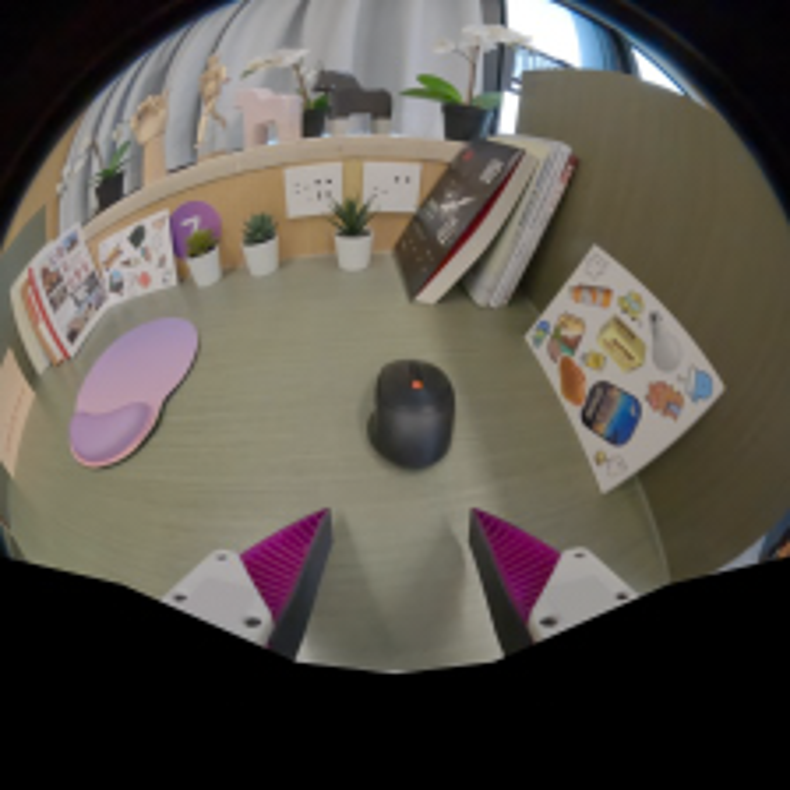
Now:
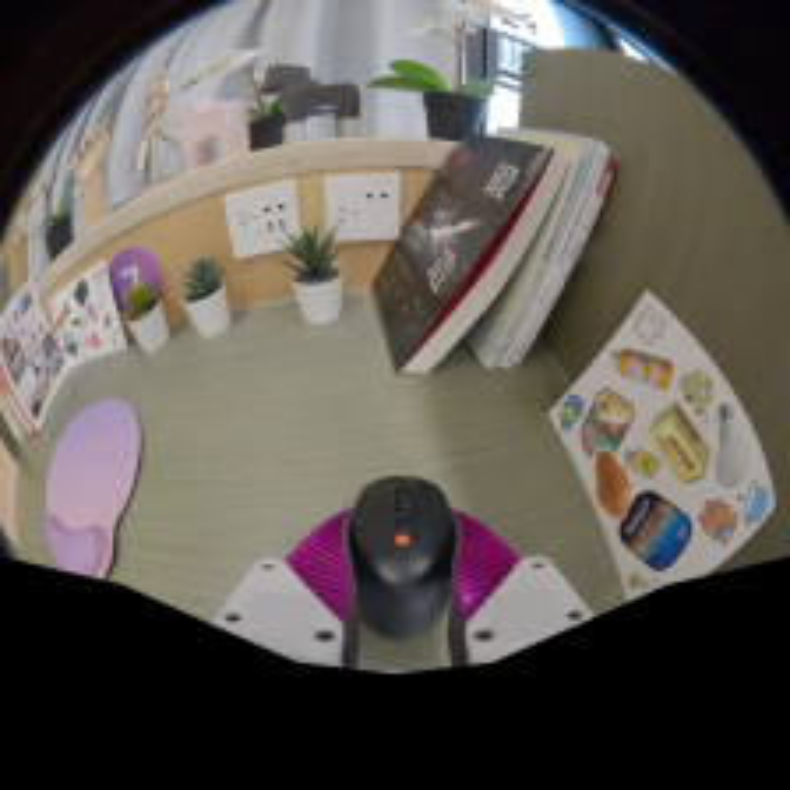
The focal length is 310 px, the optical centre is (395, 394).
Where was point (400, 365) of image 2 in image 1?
[413, 295]
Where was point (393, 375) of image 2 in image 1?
[407, 303]
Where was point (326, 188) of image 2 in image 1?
[364, 171]
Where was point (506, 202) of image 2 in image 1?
[492, 185]
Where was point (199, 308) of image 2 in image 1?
[255, 252]
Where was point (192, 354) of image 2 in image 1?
[245, 286]
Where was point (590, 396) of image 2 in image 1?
[554, 320]
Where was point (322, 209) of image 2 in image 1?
[361, 186]
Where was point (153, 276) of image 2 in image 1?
[213, 226]
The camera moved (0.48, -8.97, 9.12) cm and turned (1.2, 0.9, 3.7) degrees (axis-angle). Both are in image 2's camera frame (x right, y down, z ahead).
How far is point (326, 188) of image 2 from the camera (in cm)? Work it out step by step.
Match in image 1: (364, 171)
Lens distortion: too large to triangulate
Depth ≈ 28.8 cm
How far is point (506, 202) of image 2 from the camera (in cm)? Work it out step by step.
Match in image 1: (492, 185)
Lens distortion: too large to triangulate
Depth ≈ 18.8 cm
